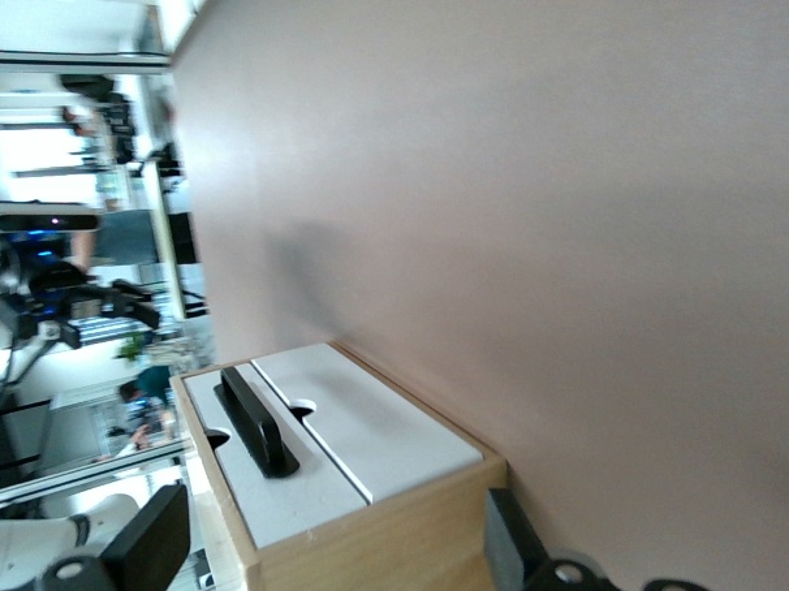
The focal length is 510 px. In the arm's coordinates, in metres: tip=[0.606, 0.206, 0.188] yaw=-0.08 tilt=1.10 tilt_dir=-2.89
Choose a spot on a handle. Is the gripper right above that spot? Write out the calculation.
Handle: pixel (257, 422)
Spot straight below the gripper: (685, 359)
Offset right in the image ≈ -0.221 m
Offset up in the image ≈ -0.115 m
Image right, in the arm's axes = (cos(yaw), sin(yaw)) = (cos(-0.08), sin(-0.08)) = (0.997, -0.080)
Image up, in the arm's axes = (-sin(yaw), cos(yaw)) = (0.080, 0.997)
Move = offset right × image right + offset up × image up = -0.221 × (0.997, -0.080) + (-0.115) × (0.080, 0.997) = (-0.230, -0.097) m
New position = tip + move = (0.606, 0.206) + (-0.230, -0.097) = (0.376, 0.109) m
Distance to move = √((-0.230)² + (-0.097)²) = 0.250 m
Lined up (within 0.02 m)? 0.250 ≥ 0.02, so no
